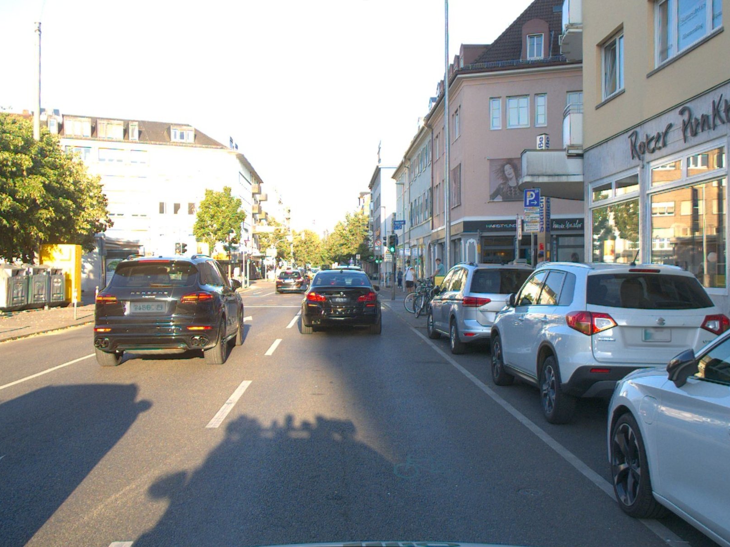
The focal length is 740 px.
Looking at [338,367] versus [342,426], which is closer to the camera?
[342,426]

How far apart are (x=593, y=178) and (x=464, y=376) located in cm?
1022

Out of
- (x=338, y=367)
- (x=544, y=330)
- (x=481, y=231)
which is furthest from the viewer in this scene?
(x=481, y=231)

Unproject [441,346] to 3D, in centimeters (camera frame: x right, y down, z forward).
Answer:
(154, 139, 1477)

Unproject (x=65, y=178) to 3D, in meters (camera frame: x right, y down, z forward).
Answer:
(-12.36, -3.77, 30.36)

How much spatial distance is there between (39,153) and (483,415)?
26.1m

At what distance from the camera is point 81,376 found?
10632mm

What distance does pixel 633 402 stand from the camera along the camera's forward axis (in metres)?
4.77

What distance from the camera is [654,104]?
15381 millimetres

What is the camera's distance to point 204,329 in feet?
35.9

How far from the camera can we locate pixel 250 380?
9993 millimetres

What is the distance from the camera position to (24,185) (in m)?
26.6

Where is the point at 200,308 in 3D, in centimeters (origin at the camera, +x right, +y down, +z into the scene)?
(-241, 49, 1076)

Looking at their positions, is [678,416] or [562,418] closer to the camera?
[678,416]

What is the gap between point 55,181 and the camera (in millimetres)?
28496

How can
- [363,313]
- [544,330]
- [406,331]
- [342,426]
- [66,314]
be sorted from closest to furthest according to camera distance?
1. [342,426]
2. [544,330]
3. [363,313]
4. [406,331]
5. [66,314]

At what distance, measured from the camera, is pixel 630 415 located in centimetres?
489

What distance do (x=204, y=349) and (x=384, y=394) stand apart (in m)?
3.41

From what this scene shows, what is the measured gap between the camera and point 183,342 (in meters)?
10.8

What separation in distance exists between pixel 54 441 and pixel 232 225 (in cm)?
5726

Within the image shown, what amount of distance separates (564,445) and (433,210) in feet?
145

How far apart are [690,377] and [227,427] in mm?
4497

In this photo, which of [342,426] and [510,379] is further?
[510,379]
